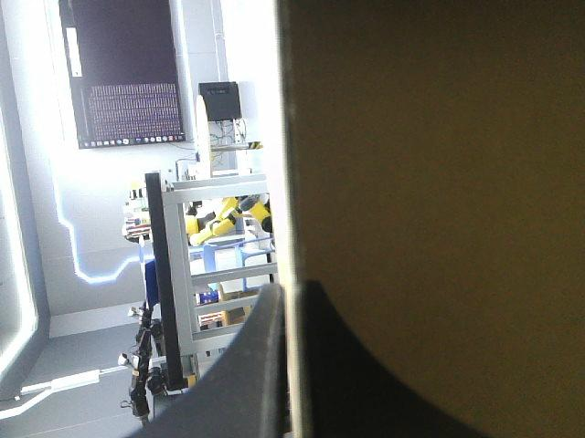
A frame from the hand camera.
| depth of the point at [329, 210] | 10.9cm |
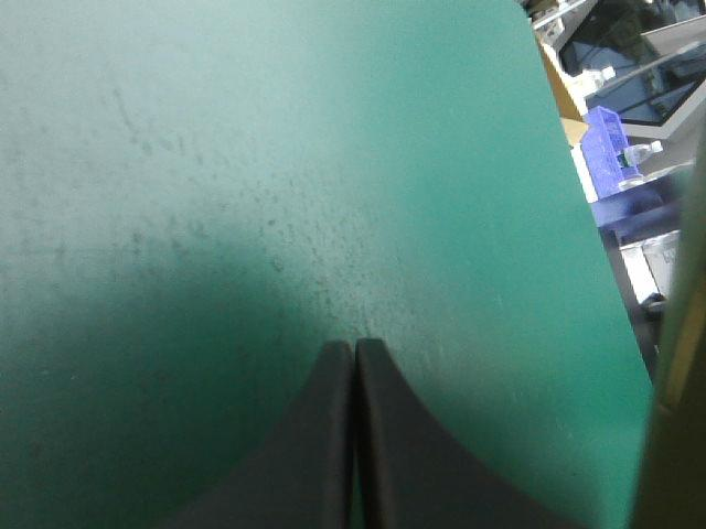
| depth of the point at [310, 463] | 7.2cm |
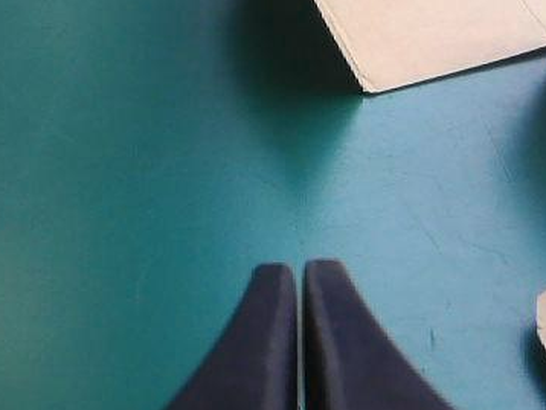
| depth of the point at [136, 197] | 34.1cm |
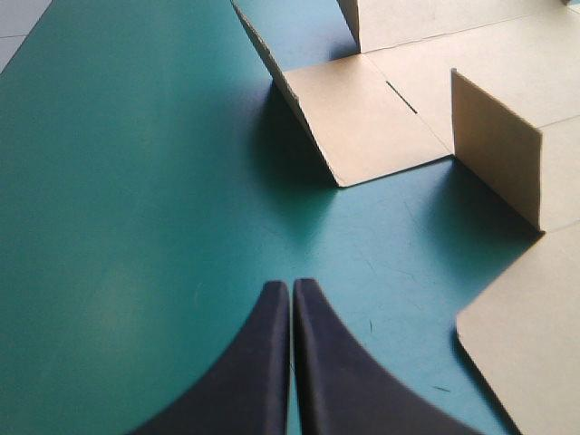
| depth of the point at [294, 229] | 33.9cm |
